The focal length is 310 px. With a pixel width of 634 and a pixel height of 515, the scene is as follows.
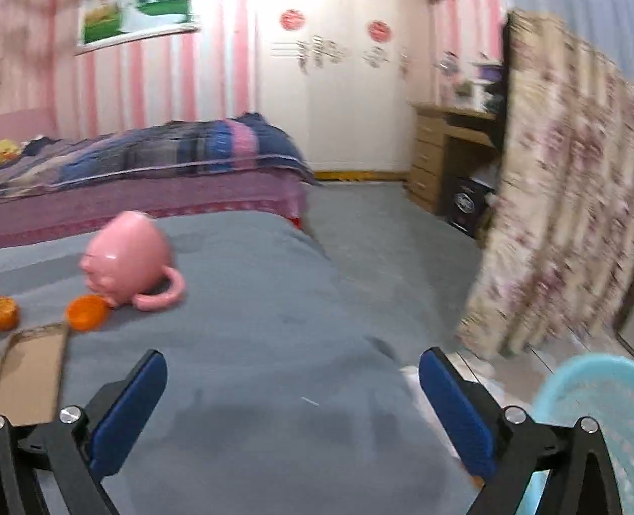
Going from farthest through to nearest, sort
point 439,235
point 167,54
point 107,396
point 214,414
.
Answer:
point 167,54
point 439,235
point 214,414
point 107,396

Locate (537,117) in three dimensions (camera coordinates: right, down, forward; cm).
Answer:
(48.7, -29.9, 49.4)

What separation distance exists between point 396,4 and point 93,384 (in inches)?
122.10

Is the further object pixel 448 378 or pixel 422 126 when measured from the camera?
pixel 422 126

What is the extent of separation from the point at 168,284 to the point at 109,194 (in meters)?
0.978

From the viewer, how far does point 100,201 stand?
96.0cm

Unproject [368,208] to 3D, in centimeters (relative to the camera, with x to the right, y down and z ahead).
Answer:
(34.9, -32.7, 203.4)

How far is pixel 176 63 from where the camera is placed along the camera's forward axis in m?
2.300

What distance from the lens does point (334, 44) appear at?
6.858 ft

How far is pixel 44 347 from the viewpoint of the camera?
175 millimetres

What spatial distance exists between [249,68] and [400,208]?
1959 mm

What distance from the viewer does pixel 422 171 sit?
204.8 cm

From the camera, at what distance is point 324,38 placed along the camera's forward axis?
2046mm

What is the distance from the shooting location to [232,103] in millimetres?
2650

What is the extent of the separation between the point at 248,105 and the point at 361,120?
1.116 meters

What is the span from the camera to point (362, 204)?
2099mm

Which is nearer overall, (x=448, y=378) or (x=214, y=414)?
(x=448, y=378)
